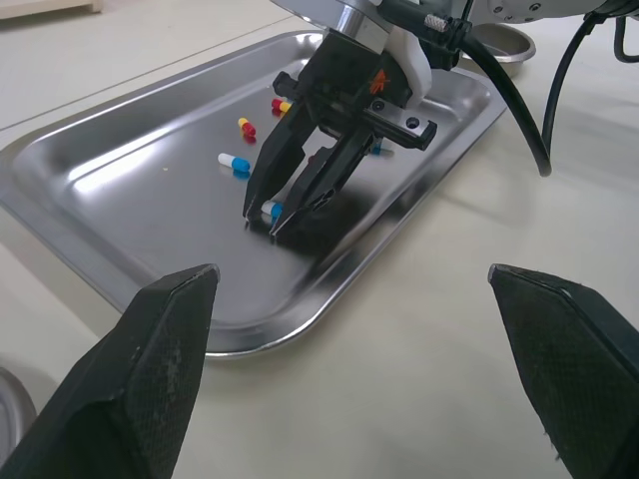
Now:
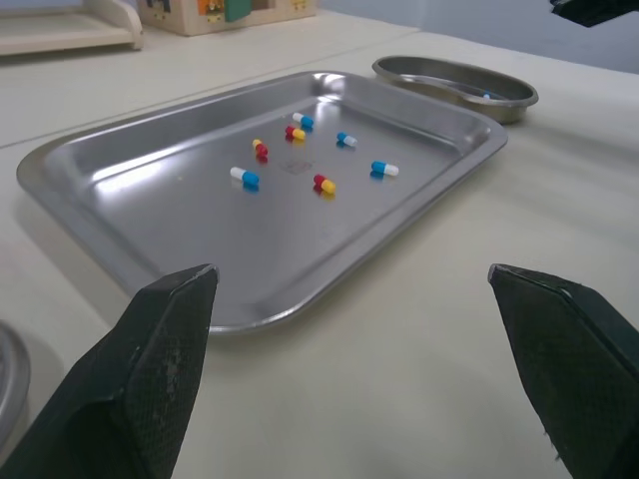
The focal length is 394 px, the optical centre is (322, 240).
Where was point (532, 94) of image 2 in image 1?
[529, 46]
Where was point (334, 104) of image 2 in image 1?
hidden
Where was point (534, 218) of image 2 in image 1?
[539, 190]
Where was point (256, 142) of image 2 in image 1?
[242, 121]
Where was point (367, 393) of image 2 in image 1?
[383, 401]
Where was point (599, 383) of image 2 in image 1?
on the gripper
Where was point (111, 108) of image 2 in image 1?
[79, 87]
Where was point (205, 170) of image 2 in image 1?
[190, 157]
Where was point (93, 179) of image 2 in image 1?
[69, 177]
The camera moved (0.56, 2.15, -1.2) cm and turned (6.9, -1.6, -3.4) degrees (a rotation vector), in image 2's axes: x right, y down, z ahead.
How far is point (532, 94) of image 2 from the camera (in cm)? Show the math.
In image 1: (529, 46)
Lens distortion: small
Corrected for the turn = (529, 46) rotated by (-6.9, 1.6, 3.4) degrees = (542, 112)
Disparity in y = 112 - 94 = 18 px
Pixels from centre = 112 - 240 = -128 px
Depth = (focal length * move down - pixels from centre * move ahead) / disparity = (394 * 2.15 - (-128) * (-1.2)) / 18 = (847.1 - 153.6) / 18 = 693.5 / 18 = 38.5 cm
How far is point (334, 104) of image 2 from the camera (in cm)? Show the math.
In image 1: hidden, so can't triangulate
Estimated depth ≈ 39.6 cm
